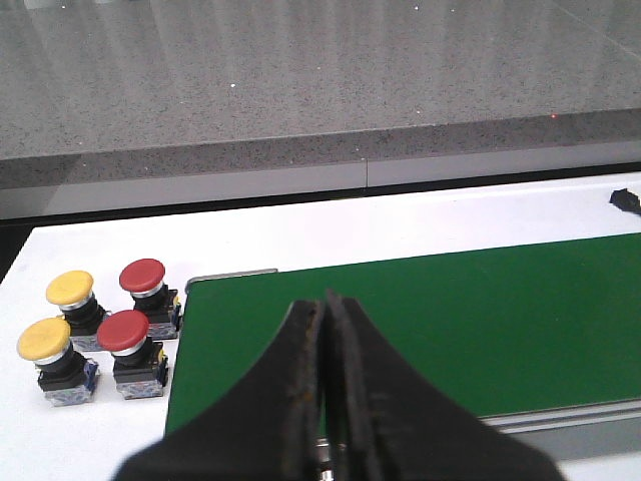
<question>From this photo, how wide is the red button near (143, 275)?</question>
<answer>3.7 centimetres</answer>
<question>Give the depth of the red button near (143, 275) relative to the camera.</question>
<answer>42.4 centimetres</answer>
